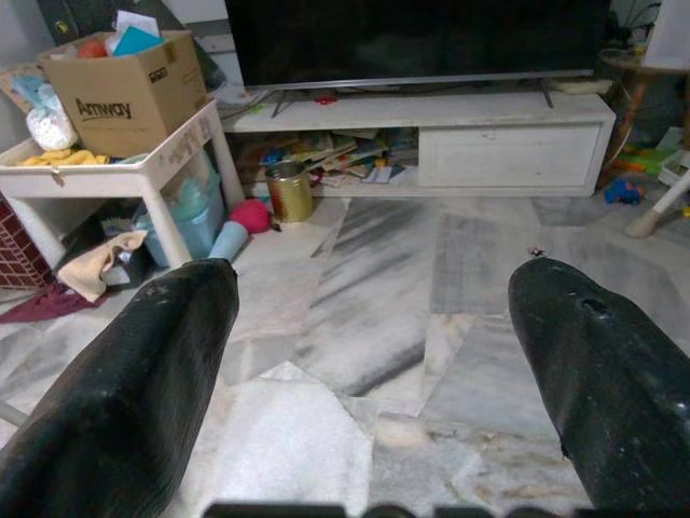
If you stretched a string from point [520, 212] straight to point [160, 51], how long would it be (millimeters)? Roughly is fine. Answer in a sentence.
It's about 1108 mm.
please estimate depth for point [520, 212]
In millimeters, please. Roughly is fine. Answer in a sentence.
That's 1356 mm.
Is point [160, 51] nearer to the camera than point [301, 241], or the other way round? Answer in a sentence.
Point [160, 51] sits closer.
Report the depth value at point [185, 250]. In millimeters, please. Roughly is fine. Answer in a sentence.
I'd estimate 1181 mm.
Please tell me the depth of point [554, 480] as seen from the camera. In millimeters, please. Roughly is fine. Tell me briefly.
Estimated at 757 mm.
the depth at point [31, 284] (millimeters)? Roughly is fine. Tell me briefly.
About 1316 mm.
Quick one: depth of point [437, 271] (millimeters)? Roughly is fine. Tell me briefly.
1184 mm.
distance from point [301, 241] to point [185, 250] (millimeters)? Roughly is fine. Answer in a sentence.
My estimate is 338 mm.
